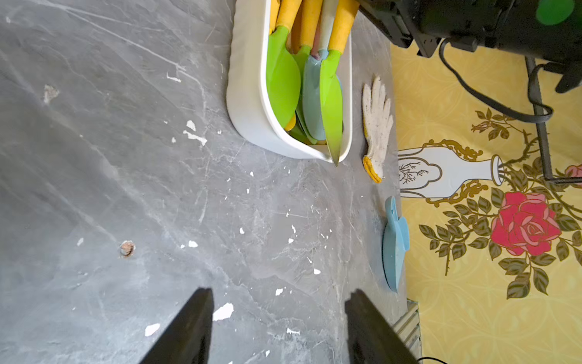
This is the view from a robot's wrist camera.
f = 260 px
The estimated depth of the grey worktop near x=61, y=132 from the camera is 14.9 cm.
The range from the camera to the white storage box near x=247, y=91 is 21.5 cm.
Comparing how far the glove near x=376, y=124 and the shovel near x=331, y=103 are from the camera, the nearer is the shovel.
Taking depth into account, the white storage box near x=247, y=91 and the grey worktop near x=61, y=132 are 13.1 cm apart.
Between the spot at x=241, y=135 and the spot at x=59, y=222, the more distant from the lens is the spot at x=241, y=135.
